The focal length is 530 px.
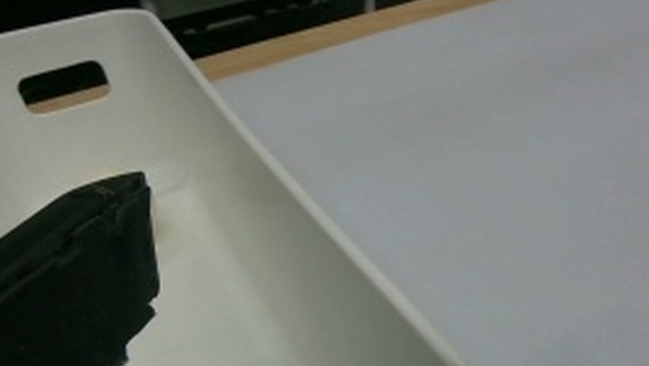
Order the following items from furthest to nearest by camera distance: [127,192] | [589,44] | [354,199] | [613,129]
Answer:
1. [589,44]
2. [613,129]
3. [354,199]
4. [127,192]

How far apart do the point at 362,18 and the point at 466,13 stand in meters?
0.11

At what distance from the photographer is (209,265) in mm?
253

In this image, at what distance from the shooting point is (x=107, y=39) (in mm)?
273

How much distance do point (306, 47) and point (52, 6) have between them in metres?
1.32

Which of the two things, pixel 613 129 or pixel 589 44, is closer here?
pixel 613 129

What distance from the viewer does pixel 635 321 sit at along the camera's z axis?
0.20 metres

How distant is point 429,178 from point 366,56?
17.0cm

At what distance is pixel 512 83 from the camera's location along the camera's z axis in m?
0.37

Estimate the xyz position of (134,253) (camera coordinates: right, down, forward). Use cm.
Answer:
(-2.9, 1.1, 8.3)

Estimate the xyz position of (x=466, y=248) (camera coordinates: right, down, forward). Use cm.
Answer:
(6.7, 3.1, 24.5)

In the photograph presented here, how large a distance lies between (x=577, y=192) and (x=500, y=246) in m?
0.06

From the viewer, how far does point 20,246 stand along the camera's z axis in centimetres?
6.8

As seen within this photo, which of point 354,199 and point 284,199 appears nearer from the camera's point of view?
point 284,199

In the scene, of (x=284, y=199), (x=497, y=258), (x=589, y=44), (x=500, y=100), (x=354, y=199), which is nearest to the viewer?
(x=284, y=199)

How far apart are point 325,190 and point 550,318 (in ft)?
0.44

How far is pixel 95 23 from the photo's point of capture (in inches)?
10.48

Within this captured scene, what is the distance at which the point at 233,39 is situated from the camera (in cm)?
212.3

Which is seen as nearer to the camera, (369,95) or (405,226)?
(405,226)

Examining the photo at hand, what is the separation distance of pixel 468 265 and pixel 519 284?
0.02 m

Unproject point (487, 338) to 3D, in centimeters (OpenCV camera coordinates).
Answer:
(6.5, 6.2, 20.5)

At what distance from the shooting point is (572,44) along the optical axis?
411mm

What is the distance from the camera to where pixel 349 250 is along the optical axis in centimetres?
12.0
